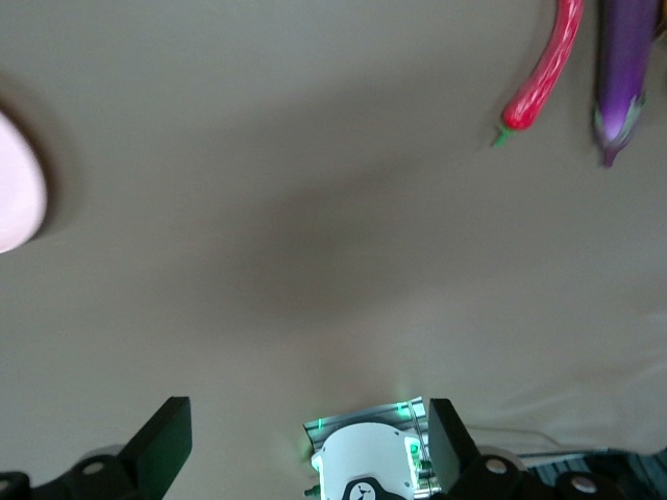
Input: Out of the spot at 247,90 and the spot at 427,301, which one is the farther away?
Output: the spot at 427,301
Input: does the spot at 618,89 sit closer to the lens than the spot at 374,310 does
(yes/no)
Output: yes
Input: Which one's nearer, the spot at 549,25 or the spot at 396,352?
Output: the spot at 549,25
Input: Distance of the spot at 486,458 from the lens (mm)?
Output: 108 mm
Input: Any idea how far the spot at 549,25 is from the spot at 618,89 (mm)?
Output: 90 mm
